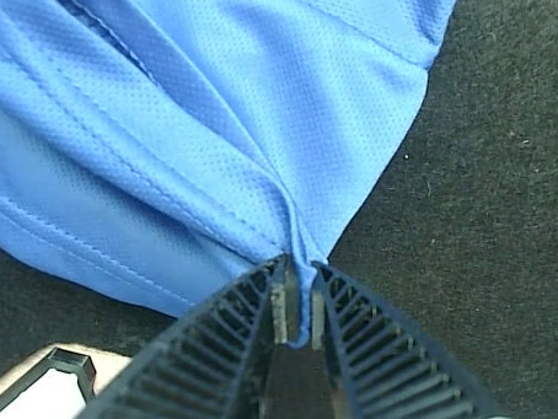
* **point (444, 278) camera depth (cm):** 19.4
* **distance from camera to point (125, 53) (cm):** 15.3
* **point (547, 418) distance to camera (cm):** 21.3
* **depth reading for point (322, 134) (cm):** 15.3
